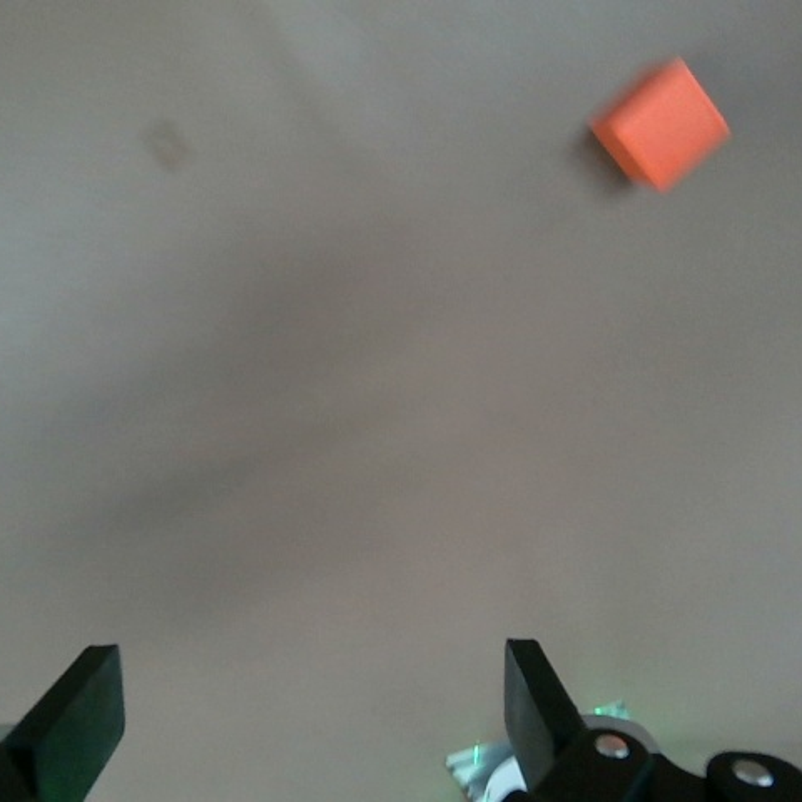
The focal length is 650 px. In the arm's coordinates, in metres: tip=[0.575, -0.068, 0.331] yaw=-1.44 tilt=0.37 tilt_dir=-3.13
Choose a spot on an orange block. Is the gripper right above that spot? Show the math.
Orange block: at (662, 126)
Going straight down, the gripper lands at: (363, 289)
Gap right in the image ≈ 0.176 m
Gap up in the image ≈ 0.108 m
Image right, in the arm's axes = (cos(yaw), sin(yaw)) = (cos(-1.44), sin(-1.44)) = (0.130, -0.991)
Image up, in the arm's axes = (-sin(yaw), cos(yaw)) = (0.991, 0.130)
Move = gap right × image right + gap up × image up = 0.176 × (0.130, -0.991) + 0.108 × (0.991, 0.130) = (0.130, -0.160) m
Goal = tip + move = (0.575, -0.068) + (0.130, -0.160) = (0.705, -0.228) m
Length of the move = √(0.130² + (-0.160)²) = 0.206 m
Lined up (within 0.02 m)? 0.206 ≥ 0.02, so no
